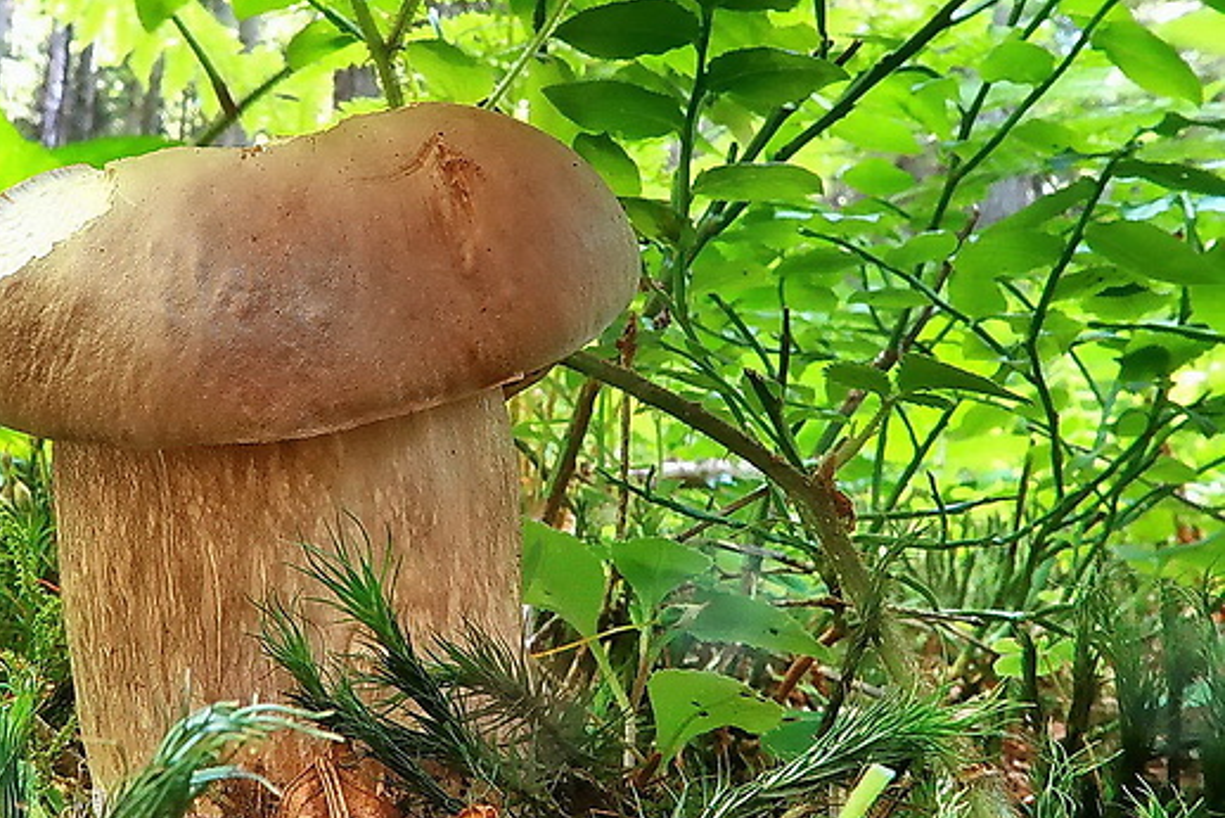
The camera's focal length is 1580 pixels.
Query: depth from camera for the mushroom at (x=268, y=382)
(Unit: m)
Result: 0.220 m
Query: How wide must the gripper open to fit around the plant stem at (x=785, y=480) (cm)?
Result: 0.5 cm
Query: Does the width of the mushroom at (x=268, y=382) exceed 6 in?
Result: nope
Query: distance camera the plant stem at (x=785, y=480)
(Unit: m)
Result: 0.271 m
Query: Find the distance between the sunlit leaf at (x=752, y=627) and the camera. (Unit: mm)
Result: 248 mm
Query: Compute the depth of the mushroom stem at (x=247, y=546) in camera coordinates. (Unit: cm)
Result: 24.3 cm
